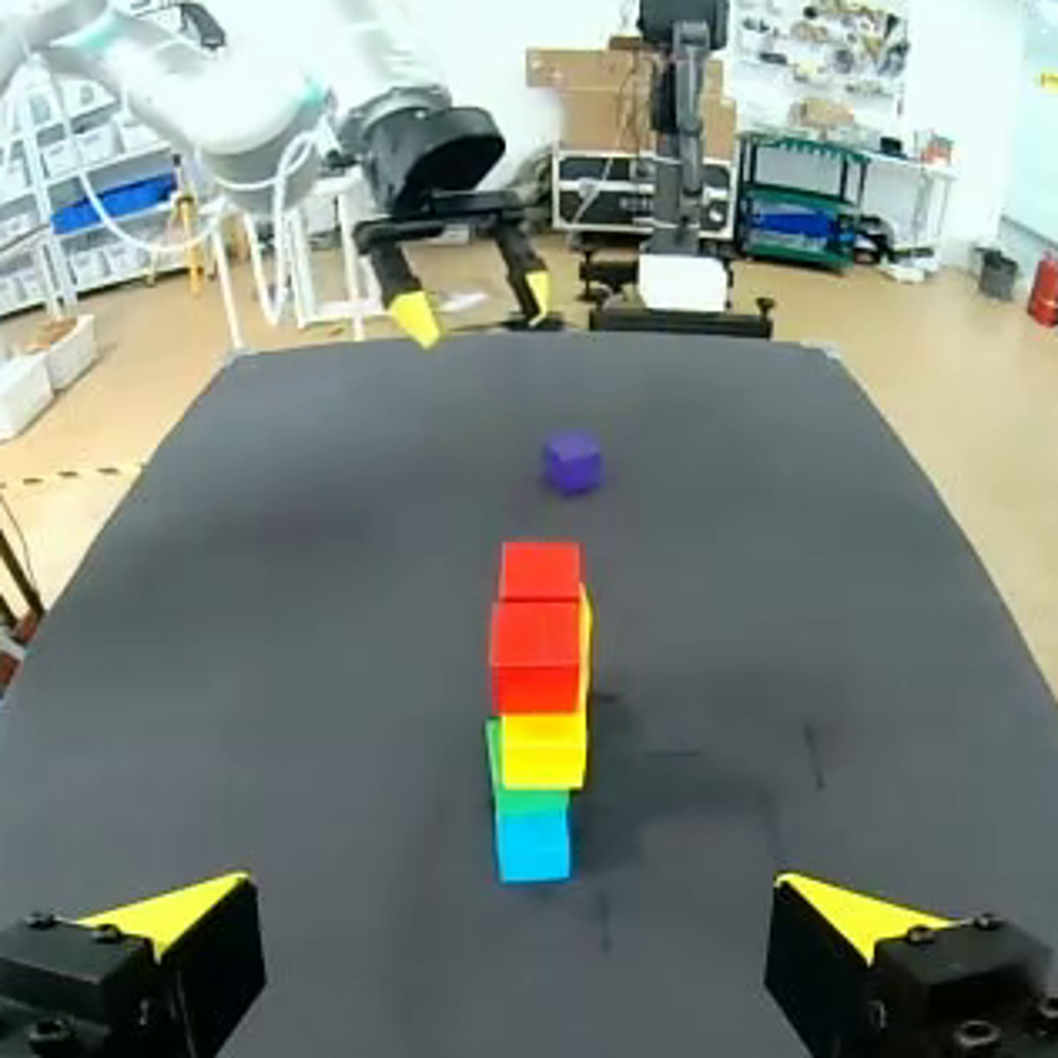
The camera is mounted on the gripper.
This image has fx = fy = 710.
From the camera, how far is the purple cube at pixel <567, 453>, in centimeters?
48.6 cm.
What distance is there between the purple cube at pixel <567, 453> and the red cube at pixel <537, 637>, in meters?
0.277 m.
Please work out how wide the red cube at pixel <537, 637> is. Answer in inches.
1.2 in.
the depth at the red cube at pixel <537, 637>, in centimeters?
24.2 cm.
